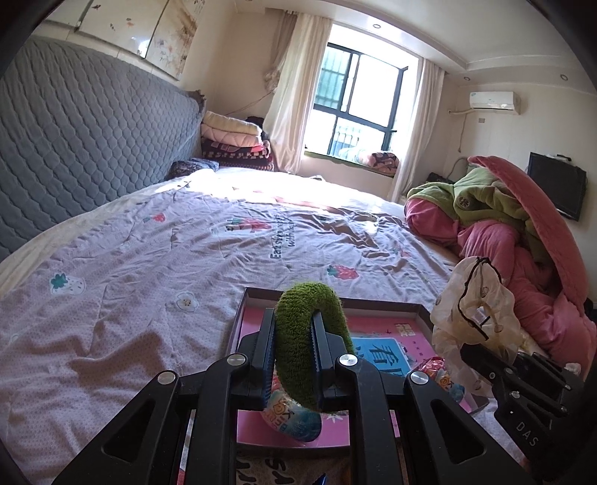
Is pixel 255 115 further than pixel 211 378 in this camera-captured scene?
Yes

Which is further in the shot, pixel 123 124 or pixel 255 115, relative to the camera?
pixel 255 115

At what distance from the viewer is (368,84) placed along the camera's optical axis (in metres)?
2.762

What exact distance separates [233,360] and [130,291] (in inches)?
11.24

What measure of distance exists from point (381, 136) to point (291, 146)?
69.25 inches

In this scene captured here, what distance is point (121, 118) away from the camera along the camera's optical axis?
55.4 cm

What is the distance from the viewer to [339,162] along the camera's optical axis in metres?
2.699

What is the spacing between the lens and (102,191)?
0.544m

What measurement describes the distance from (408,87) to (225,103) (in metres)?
2.717

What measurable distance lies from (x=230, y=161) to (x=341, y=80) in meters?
2.548

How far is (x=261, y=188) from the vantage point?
97.7 cm

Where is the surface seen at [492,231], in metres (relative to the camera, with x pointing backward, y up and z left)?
(-0.552, 0.080, -0.654)

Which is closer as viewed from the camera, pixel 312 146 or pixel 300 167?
pixel 300 167

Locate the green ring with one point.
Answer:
(293, 345)

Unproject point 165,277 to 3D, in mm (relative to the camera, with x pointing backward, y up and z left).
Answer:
(-319, -33, 202)

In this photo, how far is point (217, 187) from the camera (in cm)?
83.5

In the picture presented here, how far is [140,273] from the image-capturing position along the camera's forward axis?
0.308 metres

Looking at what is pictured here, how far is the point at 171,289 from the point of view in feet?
0.977
